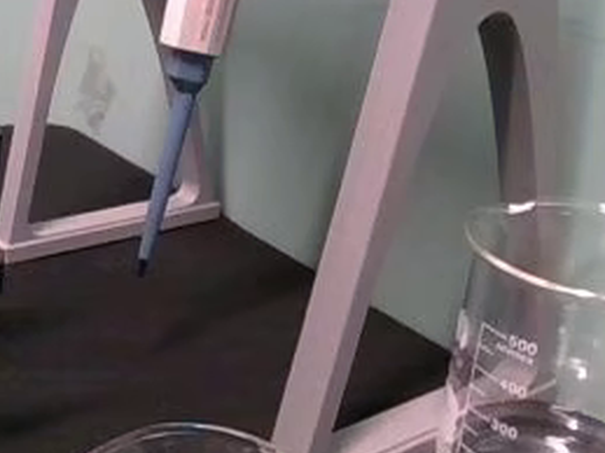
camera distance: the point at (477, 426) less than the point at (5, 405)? yes
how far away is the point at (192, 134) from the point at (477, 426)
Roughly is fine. 353 mm
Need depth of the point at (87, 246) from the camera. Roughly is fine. 596 mm
